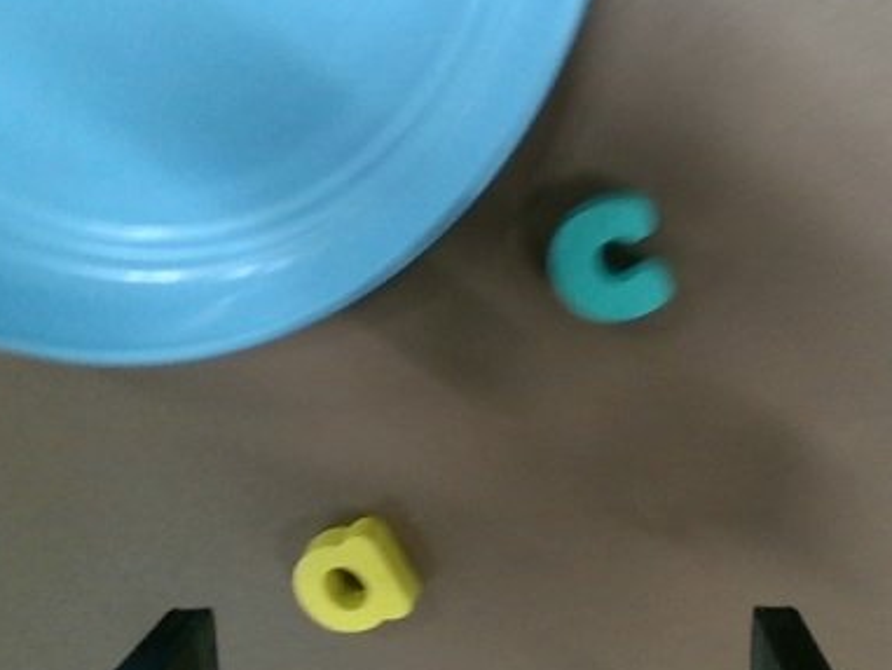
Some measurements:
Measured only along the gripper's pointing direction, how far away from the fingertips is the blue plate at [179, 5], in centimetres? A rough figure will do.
2 centimetres along the approach axis.
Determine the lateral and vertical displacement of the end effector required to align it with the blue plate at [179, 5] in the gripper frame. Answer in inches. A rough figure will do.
You'd move 2 inches left and 5 inches up.
